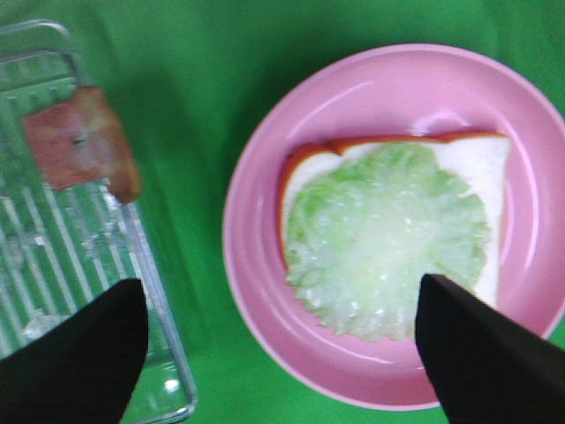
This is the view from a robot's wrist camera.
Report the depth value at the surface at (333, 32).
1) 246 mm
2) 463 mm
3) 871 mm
1)
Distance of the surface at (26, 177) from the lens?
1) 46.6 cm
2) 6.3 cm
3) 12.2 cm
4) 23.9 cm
4)
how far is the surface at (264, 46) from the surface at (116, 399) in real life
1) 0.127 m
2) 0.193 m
2)
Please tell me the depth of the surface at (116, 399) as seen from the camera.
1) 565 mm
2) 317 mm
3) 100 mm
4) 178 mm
3)
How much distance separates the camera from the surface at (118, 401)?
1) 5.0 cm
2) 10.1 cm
2)
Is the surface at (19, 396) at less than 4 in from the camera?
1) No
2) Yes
2)
